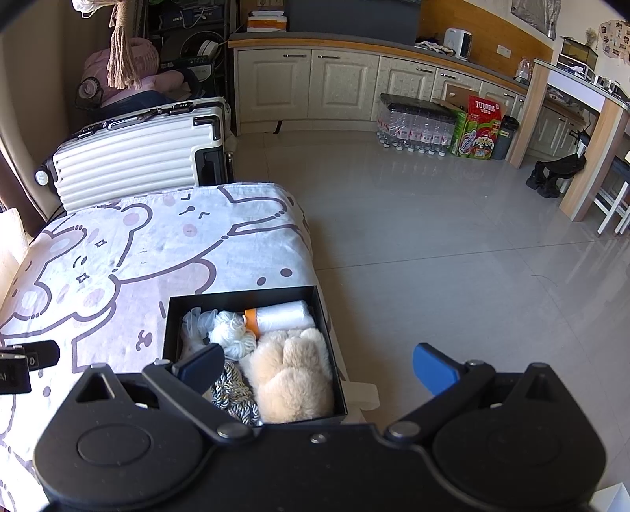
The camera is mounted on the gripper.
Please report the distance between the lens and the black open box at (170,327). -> 32.9 centimeters
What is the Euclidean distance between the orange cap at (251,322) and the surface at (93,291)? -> 33.4 centimeters
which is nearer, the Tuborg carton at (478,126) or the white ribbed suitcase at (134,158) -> the white ribbed suitcase
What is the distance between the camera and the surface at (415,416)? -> 6.0 centimeters
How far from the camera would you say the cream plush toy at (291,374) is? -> 28.9 centimeters
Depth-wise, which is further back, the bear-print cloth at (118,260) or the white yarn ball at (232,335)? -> the bear-print cloth
